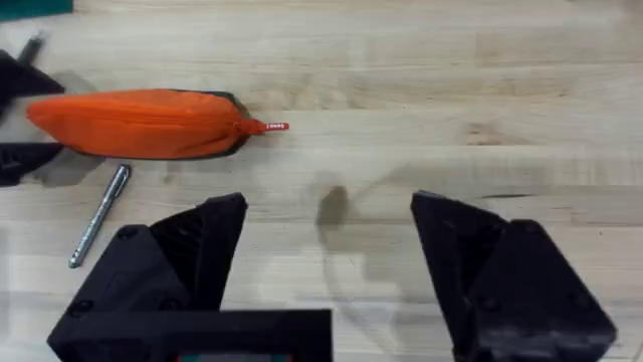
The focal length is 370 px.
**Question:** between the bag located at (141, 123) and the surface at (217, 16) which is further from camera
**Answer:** I'd go with the surface at (217, 16).

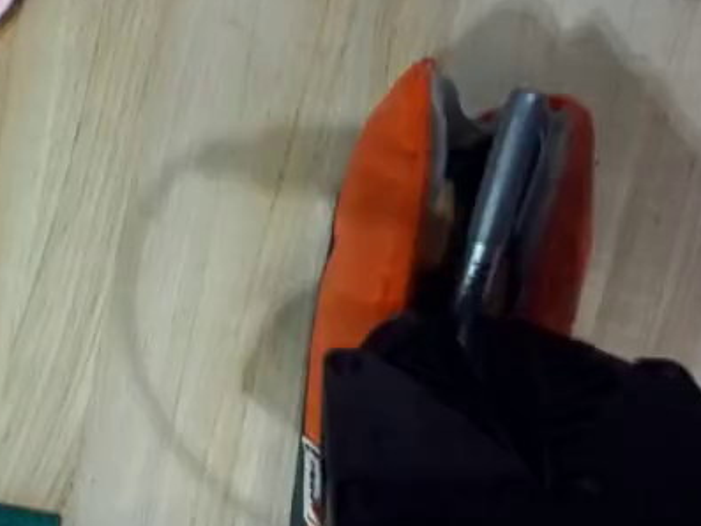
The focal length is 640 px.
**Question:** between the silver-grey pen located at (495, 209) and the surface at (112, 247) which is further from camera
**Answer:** I'd go with the surface at (112, 247).

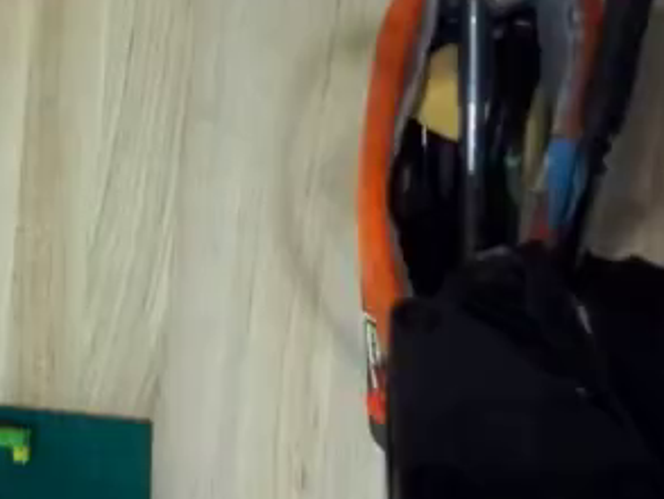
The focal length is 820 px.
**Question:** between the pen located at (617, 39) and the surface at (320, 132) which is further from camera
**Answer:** I'd go with the surface at (320, 132).

